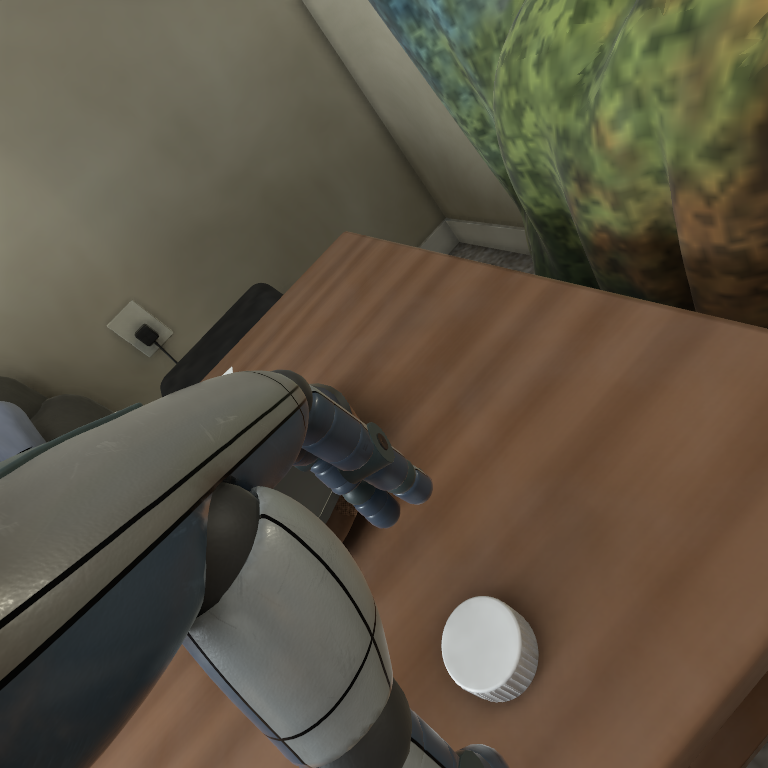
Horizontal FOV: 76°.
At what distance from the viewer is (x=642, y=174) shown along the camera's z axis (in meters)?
0.282

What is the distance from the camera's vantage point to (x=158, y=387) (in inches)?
51.09

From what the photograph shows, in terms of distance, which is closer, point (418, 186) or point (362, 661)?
point (362, 661)

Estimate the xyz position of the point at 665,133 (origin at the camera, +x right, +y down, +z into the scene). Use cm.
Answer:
(14.1, -12.5, 24.6)

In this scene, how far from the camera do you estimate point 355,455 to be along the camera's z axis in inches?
6.05

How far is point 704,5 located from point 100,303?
1.257 metres

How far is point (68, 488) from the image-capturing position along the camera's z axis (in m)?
0.063

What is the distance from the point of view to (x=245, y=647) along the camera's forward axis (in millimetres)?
75

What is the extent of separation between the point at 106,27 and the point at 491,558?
50.47 inches

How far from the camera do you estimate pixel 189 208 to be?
118.5cm

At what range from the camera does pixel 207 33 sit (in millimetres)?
1082

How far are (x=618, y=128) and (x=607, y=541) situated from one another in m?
0.221

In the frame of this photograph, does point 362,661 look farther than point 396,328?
No

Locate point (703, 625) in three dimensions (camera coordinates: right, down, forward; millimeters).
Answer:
(105, 79, 161)

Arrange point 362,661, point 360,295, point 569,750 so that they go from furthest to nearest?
point 360,295 → point 569,750 → point 362,661

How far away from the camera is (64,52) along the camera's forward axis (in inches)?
38.90

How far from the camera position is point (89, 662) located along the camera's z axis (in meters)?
0.053

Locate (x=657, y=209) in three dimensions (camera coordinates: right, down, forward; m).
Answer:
(0.165, -0.105, 0.296)

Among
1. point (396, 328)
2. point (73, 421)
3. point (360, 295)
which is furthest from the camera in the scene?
point (73, 421)

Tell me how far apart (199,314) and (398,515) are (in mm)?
1209

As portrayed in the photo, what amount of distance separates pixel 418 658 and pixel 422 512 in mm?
70

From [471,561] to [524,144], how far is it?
0.303 meters

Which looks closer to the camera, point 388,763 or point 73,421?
point 388,763
